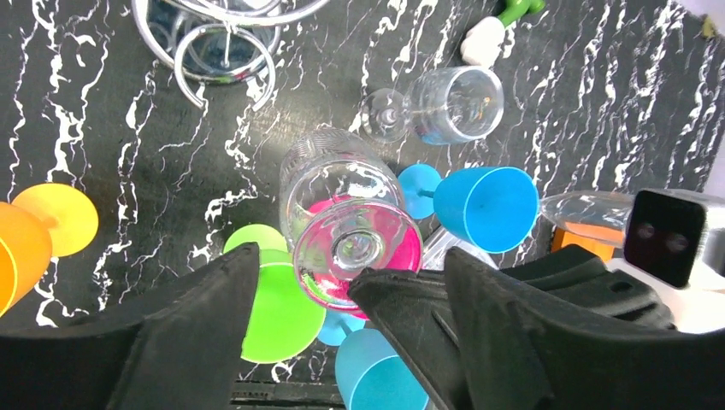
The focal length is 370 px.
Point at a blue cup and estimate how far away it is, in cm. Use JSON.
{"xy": [486, 196], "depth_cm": 40.6}
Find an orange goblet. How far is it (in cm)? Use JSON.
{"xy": [46, 204], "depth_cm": 36.1}
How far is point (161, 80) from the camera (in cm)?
37.9
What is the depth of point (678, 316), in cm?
15.6
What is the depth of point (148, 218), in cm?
39.6
